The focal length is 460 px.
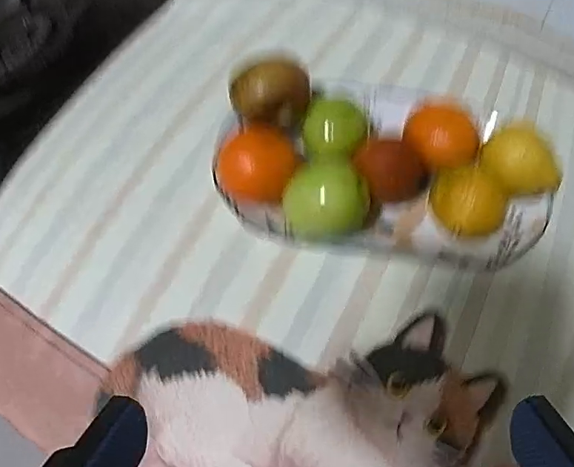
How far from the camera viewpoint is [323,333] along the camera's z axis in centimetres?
32.4

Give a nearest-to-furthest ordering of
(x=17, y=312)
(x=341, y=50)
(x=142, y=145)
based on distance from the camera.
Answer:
(x=17, y=312) < (x=142, y=145) < (x=341, y=50)

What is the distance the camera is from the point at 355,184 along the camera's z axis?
30.7cm

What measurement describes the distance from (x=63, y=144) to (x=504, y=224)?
1.408ft

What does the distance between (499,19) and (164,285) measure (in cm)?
43.6

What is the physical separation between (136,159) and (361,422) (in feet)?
0.992

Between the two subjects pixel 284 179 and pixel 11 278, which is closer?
pixel 284 179

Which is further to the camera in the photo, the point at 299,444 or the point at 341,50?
the point at 341,50

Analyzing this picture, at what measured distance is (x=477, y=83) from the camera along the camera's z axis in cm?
43.3

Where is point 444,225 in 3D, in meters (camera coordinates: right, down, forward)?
(0.113, -0.007, 0.317)

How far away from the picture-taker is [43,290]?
1.167 ft

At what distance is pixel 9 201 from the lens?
1.322 feet

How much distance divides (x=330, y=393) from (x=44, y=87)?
0.462m

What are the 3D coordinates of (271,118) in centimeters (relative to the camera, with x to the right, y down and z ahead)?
(-1.3, -8.9, 34.9)

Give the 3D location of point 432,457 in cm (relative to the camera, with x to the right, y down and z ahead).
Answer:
(9.9, 15.5, 27.6)

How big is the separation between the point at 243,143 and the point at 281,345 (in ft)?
0.492

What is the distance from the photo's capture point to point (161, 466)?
0.938ft

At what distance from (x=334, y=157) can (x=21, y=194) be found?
1.019ft

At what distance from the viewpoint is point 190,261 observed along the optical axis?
1.175 feet

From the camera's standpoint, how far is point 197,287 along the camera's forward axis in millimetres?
347

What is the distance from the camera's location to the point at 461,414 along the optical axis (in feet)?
0.945

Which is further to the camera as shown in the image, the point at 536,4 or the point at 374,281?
the point at 536,4

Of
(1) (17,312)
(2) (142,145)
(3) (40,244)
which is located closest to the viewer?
(1) (17,312)
